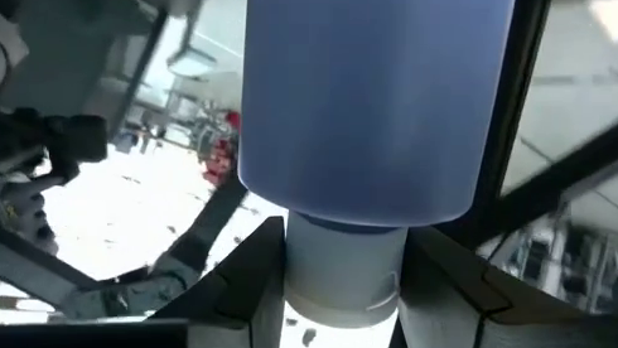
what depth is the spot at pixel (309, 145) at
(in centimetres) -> 7.7 cm
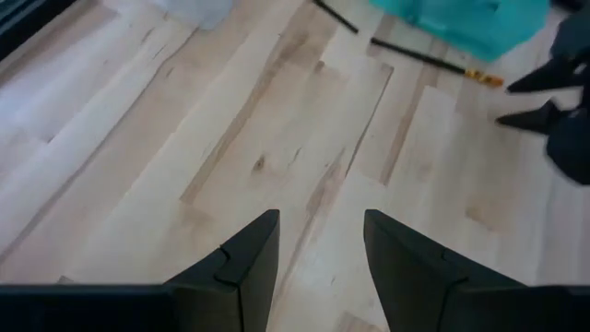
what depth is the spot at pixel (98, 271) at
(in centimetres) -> 24.5 cm
